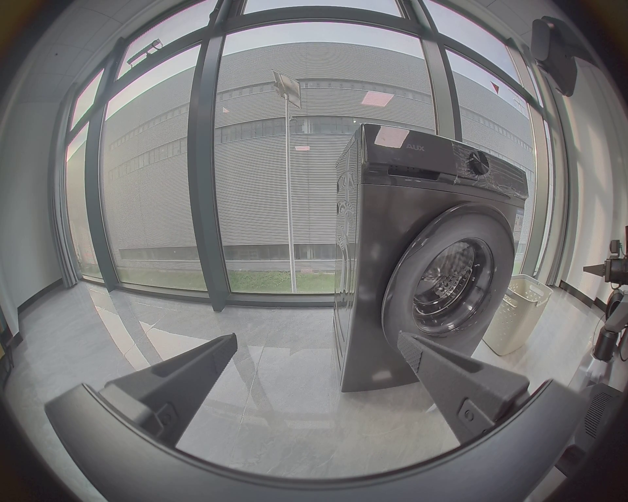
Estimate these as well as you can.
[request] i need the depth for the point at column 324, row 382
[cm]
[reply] 57.8 centimetres
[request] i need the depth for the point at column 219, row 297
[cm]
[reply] 101.5 centimetres
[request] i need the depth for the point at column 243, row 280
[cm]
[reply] 111.9 centimetres
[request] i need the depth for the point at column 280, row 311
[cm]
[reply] 104.5 centimetres
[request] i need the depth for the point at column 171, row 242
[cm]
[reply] 101.3 centimetres
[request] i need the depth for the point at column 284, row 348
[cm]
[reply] 75.8 centimetres
